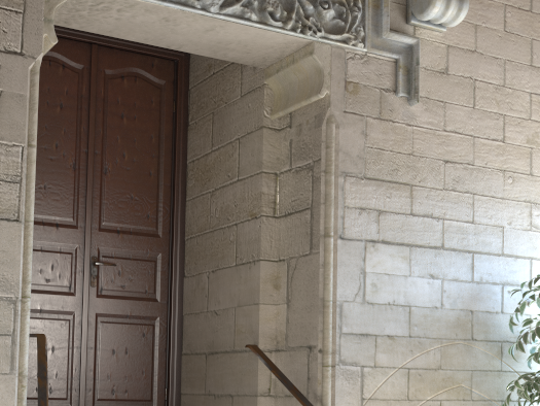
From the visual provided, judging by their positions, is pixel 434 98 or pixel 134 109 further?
pixel 134 109

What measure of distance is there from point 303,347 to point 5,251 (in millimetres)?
1410

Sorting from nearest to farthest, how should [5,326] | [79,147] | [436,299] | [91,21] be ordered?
[5,326], [91,21], [436,299], [79,147]

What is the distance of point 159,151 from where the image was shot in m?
4.88

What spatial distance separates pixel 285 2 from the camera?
395 cm

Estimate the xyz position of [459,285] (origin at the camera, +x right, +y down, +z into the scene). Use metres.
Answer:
(0.86, 0.38, 4.24)

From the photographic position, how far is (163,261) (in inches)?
188

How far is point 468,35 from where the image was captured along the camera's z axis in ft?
14.8

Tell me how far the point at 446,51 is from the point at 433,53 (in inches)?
3.3

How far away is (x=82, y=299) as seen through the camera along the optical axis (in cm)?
450

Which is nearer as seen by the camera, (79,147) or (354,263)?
(354,263)

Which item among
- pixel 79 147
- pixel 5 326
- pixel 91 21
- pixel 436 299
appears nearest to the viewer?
pixel 5 326

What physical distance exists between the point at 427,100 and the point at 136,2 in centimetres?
144

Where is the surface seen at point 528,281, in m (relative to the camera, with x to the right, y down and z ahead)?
(1.22, 0.38, 4.47)

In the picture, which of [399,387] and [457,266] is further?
[457,266]

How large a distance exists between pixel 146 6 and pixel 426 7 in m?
1.28

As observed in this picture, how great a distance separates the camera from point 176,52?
16.4ft

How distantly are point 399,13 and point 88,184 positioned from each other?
1690 mm

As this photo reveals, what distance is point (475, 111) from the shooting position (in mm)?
4447

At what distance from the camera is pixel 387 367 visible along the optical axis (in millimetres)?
3948

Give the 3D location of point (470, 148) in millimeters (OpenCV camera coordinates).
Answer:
(920, -240, 4398)

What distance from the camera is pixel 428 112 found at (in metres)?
4.29

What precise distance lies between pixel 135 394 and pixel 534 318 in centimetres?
196
